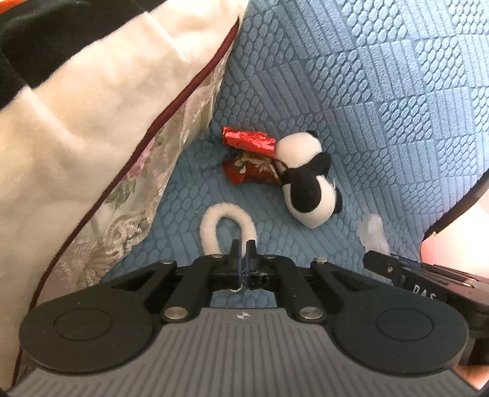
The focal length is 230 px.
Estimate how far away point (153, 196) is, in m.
0.18
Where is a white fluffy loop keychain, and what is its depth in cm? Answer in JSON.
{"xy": [225, 210], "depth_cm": 21.5}
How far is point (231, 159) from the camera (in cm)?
24.9
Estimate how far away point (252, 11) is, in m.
0.17
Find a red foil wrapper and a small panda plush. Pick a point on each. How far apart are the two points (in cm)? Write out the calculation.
Red foil wrapper: pixel (257, 142), depth ≈ 23.3 cm
Small panda plush: pixel (311, 199), depth ≈ 19.9 cm
Gap in the image plane ≈ 7.4 cm
Depth gap = 23.3 − 19.9 = 3.4 cm
Total distance = √(gap in the image plane² + depth gap²) = √(7.4² + 3.4²) = 8.1 cm
